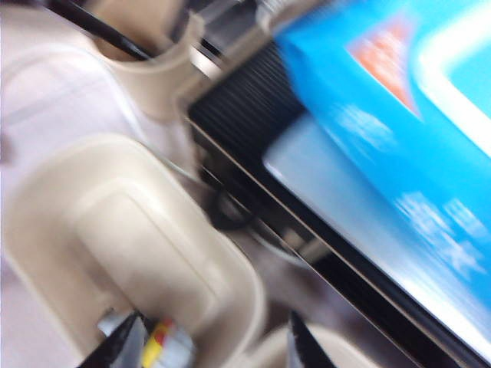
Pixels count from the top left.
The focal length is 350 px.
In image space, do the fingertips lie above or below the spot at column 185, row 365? above
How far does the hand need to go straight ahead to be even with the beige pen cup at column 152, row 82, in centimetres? 18.4 cm
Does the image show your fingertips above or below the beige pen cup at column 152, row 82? below
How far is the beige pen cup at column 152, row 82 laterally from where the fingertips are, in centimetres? left: 6.4 cm
